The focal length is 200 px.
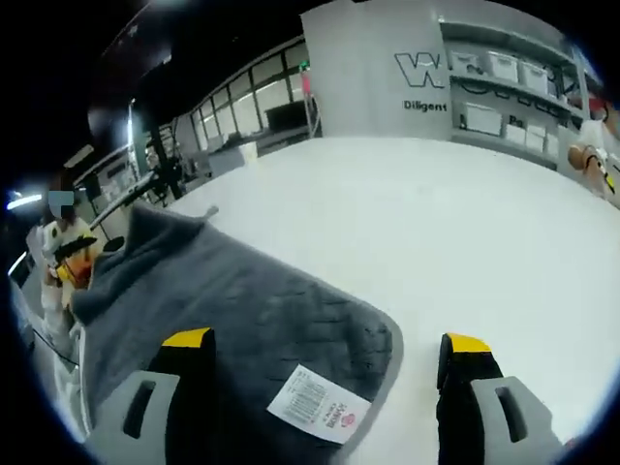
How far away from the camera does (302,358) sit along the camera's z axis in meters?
0.12

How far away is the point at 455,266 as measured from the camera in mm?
166

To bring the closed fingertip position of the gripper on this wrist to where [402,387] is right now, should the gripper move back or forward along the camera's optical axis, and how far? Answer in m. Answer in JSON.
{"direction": "back", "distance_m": 0.032}

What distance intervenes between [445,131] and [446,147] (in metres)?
1.88

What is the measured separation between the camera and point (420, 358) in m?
0.11

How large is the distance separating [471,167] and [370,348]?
0.50 metres

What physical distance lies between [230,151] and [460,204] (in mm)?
2573

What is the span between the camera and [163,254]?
255 mm

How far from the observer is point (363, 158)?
51.6 centimetres

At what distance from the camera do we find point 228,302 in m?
0.17

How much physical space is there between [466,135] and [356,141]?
5.405ft

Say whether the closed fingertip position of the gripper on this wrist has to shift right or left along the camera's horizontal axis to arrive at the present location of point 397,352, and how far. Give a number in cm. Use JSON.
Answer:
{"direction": "right", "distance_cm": 4.0}

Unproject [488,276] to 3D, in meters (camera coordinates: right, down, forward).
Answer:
(0.162, 0.035, 0.145)

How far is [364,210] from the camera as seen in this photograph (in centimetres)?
28.1

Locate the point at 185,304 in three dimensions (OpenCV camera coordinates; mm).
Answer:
(-143, 69, 177)

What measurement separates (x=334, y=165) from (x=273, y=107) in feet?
13.33

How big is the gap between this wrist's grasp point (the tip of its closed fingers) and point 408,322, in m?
0.06

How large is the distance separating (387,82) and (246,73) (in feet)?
11.27

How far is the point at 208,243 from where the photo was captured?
0.27 metres

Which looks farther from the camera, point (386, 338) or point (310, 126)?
point (310, 126)

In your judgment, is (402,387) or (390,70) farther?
(390,70)

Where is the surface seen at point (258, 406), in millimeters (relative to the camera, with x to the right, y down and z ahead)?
(-38, 103, 92)

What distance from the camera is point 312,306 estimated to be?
15.7 cm

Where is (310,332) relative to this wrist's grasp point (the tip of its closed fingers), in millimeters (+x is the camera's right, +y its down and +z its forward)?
(-18, 11, 9)

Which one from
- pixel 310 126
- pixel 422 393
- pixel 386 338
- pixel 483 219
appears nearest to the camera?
pixel 422 393

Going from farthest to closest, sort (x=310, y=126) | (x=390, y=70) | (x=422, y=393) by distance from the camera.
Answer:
1. (x=310, y=126)
2. (x=390, y=70)
3. (x=422, y=393)
